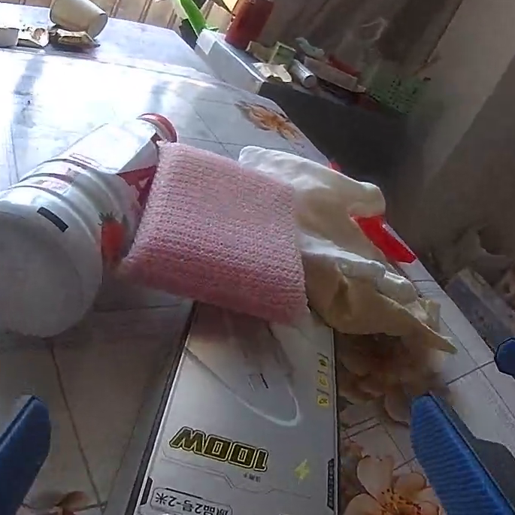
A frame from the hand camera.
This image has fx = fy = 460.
(1) From the viewpoint of someone standing in front of the camera but facing toward the lens, on which side, right or left, does the tipped paper cup sit relative to the pink knitted sponge?
[A] left
[B] right
Solution: [B] right
(2) Would panning the wrist camera slightly left bring the toppled white plastic bottle at pixel (57, 239) nearer the image centre?
[A] no
[B] yes
Solution: [B] yes
(3) If motion from the toppled white plastic bottle at pixel (57, 239)'s position to the pink knitted sponge's position continued one more equal step, would it end up to the left or right of the pink knitted sponge?
[A] left
[B] right
Solution: [B] right
(4) Sweeping sideways from the photo's centre, which direction gets you to the tipped paper cup before you hit the edge, left or right?
[A] left
[B] right
Solution: [A] left
(5) Suppose the pink knitted sponge and the tipped paper cup were aligned directly in front of the lens, one behind the other. Which would be hidden, the pink knitted sponge or the tipped paper cup?
[A] the pink knitted sponge
[B] the tipped paper cup
Solution: [B] the tipped paper cup
